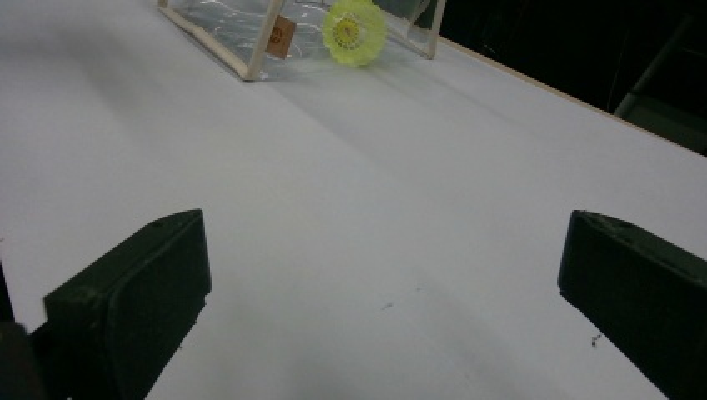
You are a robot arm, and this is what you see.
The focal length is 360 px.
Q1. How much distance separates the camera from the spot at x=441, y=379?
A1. 140 mm

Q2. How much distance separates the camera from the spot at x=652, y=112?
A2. 1360 mm

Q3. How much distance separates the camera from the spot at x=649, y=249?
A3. 71 mm

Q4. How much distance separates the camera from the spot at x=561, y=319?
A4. 173 mm

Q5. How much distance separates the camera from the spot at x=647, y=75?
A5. 1330 mm

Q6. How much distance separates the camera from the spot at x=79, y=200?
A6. 175 mm

